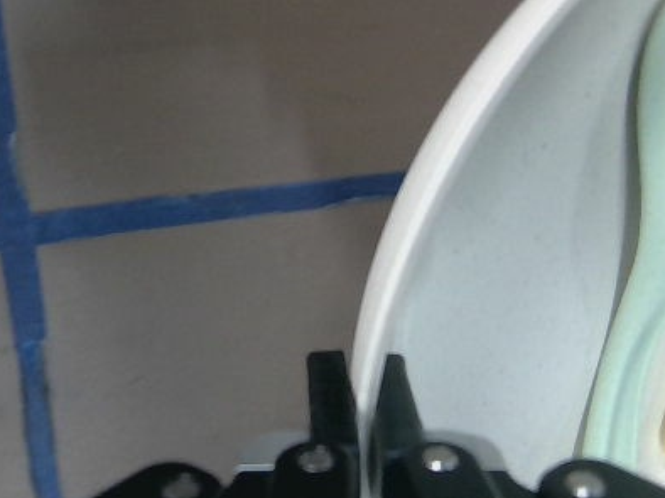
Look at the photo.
The spot at pixel (589,88) sits 0.157 m from the camera.
In the comparison between the spot at pixel (120,113) and the spot at pixel (27,454), the closer to the camera is the spot at pixel (120,113).
The camera depth at the spot at pixel (272,119) is 0.230 m.
The spot at pixel (211,257) appears at a camera distance of 0.244 m.
The camera is separated from the spot at pixel (377,188) by 0.252 m.
The segment joining the spot at pixel (211,257) and the spot at pixel (606,291) has a length of 0.116 m.
